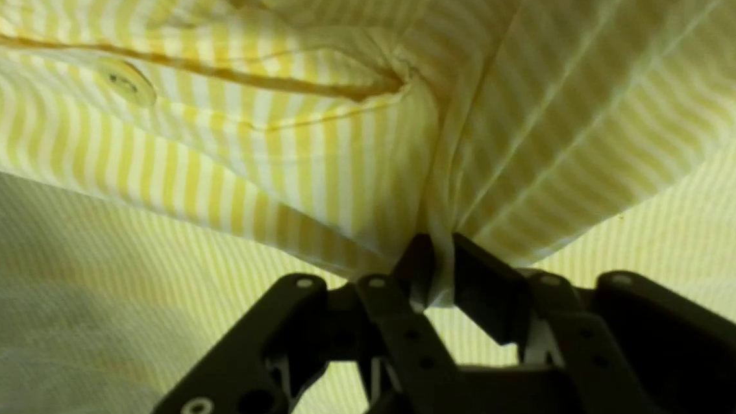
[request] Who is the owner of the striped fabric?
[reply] The photo cannot show this.
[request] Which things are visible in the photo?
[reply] A yellow-and-white striped cloth with a button and a black gripper are visible.
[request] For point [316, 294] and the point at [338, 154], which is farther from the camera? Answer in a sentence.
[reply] The point at [338, 154] is the more distant one.
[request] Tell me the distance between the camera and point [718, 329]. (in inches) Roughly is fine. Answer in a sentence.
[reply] That's 4 in.
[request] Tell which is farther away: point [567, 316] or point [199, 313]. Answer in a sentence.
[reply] Point [199, 313] lies farther out.
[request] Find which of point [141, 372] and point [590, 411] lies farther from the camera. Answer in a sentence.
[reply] Point [141, 372] is further.
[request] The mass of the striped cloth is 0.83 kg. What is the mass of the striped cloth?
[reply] 0.83 kg
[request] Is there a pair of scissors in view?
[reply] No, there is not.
